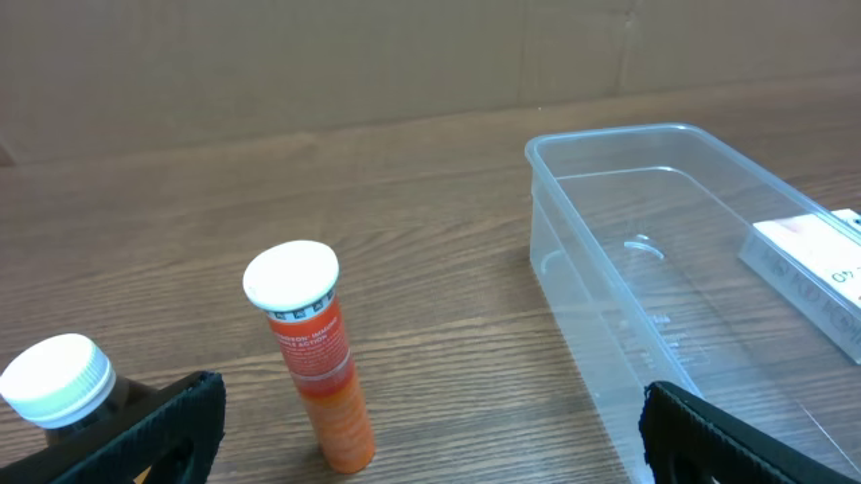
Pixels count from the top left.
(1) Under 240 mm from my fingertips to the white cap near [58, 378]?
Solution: Yep.
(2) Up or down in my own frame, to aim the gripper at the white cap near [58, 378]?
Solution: Down.
